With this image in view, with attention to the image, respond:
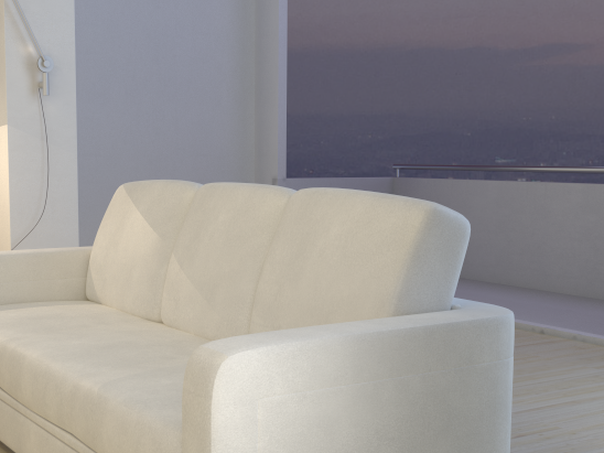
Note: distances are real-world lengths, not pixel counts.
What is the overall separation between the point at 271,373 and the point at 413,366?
0.38 meters

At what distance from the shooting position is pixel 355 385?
2110 millimetres

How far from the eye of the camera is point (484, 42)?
1025 centimetres

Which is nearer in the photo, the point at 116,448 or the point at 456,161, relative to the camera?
the point at 116,448

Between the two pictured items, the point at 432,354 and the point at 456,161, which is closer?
the point at 432,354

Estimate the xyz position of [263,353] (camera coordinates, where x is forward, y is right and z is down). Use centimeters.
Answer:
(197, -8, 26)

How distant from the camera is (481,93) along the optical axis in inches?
405

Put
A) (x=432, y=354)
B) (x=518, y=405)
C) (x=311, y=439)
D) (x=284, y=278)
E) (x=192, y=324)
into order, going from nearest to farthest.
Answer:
1. (x=311, y=439)
2. (x=432, y=354)
3. (x=284, y=278)
4. (x=192, y=324)
5. (x=518, y=405)

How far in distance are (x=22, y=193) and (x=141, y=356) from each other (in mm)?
2203

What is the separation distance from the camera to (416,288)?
94.1 inches

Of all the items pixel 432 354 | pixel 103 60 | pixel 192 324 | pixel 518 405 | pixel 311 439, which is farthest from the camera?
pixel 103 60

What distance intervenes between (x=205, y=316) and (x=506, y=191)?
440 cm

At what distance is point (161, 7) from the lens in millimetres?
7119

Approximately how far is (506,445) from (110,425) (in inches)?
38.3

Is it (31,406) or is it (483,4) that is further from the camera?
(483,4)

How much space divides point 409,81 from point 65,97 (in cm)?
621

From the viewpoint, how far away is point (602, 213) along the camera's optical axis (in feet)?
20.9

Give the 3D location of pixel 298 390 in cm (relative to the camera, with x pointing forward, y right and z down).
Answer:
(202, -1, 34)

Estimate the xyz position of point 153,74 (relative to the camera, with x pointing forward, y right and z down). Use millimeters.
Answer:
(7112, -1076, -1100)

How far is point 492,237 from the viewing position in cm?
715

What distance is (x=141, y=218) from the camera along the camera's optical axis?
11.7 feet

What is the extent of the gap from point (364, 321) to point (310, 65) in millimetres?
8725

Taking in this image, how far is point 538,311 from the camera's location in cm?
585
